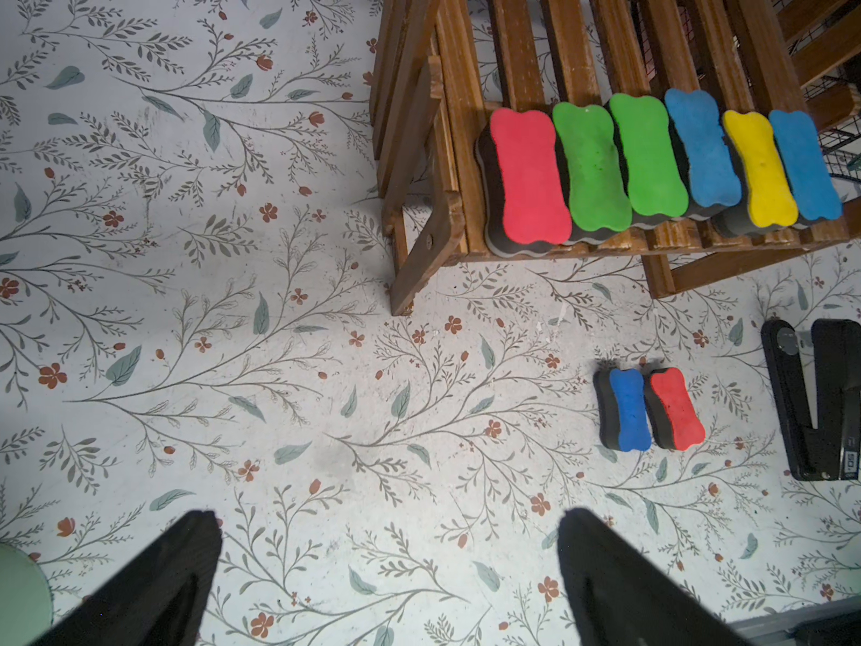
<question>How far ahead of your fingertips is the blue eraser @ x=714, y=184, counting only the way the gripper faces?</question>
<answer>approximately 15.2 centimeters</answer>
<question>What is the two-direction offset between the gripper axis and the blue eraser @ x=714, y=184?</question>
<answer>right 18.8 centimeters, up 6.1 centimeters</answer>
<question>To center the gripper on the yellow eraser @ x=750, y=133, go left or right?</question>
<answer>right</answer>
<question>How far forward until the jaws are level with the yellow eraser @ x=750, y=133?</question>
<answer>approximately 17.5 centimeters</answer>
